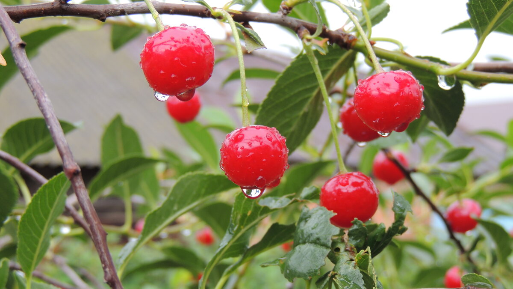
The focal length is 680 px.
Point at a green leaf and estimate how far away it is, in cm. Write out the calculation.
Location: (176, 207)
Opposite edges: (118, 259), (223, 174)
Span in pixels = √((223 − 118)² + (259 − 174)²) = 135 px
Real span ≈ 4.4 cm
Depth = focal length × real span ÷ span in pixels = 680 × 4.4 ÷ 135 = 22.2 cm
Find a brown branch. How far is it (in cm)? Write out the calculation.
Location: (431, 205)
Opposite edges: (387, 148), (478, 273)
Span in pixels = √((478 − 387)² + (273 − 148)²) = 155 px
Real span ≈ 6.8 cm
Depth = focal length × real span ÷ span in pixels = 680 × 6.8 ÷ 155 = 29.8 cm
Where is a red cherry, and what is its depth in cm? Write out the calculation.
Location: (177, 59)
Opposite edges: (145, 76), (211, 43)
Span in pixels = √((211 − 145)² + (76 − 43)²) = 74 px
Real span ≈ 1.8 cm
Depth = focal length × real span ÷ span in pixels = 680 × 1.8 ÷ 74 = 16.5 cm
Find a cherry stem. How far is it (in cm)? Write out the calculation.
Location: (326, 101)
Opposite edges: (307, 39), (344, 173)
Span in pixels = √((344 − 307)² + (173 − 39)²) = 139 px
Real span ≈ 4.0 cm
Depth = focal length × real span ÷ span in pixels = 680 × 4.0 ÷ 139 = 19.6 cm
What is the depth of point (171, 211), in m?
0.225
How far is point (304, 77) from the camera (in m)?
0.218
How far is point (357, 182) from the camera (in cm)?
19.2
